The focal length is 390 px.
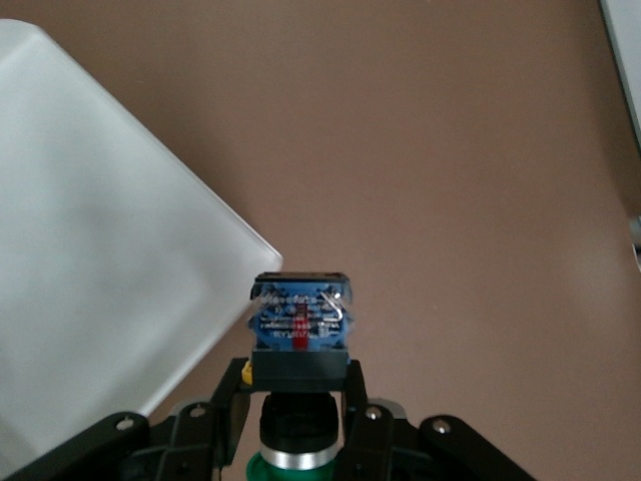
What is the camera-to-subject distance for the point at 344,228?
37.9 cm

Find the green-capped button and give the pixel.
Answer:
[292,469]

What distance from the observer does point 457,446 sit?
10.0 cm

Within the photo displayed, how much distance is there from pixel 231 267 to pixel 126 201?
0.09 metres

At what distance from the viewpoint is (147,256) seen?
11.43 inches

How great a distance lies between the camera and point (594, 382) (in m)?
0.41

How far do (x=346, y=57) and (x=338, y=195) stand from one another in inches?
5.47

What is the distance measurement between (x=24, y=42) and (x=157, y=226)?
163mm

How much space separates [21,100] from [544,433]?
0.56 m

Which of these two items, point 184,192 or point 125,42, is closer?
point 184,192

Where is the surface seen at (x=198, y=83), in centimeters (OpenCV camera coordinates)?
(-11.8, -15.0, 36.5)

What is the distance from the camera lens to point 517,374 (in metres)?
0.40

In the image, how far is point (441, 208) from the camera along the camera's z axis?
1.285 feet

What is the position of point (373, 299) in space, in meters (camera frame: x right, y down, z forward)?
(0.049, 0.056, 0.381)

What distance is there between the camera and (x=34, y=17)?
1.141ft

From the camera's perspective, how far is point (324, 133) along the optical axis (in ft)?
1.24

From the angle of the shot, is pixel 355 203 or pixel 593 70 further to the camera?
pixel 593 70
